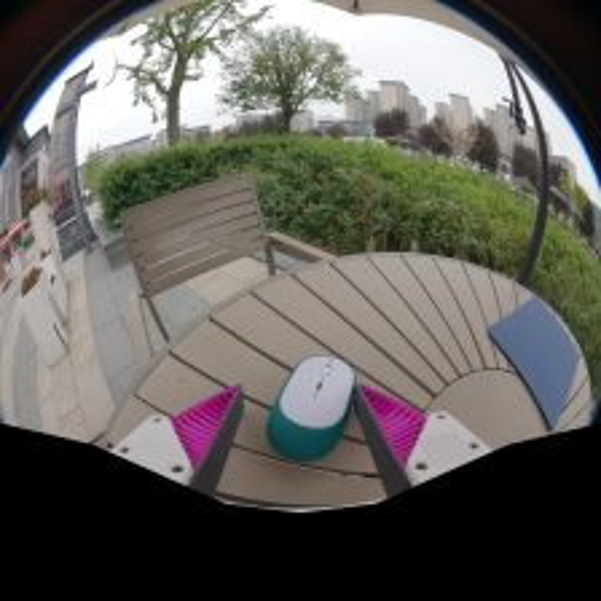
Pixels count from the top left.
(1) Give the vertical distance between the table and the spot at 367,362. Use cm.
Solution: 0.0
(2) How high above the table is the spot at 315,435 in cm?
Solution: 4.3
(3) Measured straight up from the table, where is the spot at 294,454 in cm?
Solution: 2.3
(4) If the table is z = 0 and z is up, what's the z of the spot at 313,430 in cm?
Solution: 4.7
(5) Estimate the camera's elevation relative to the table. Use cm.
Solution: 19.0
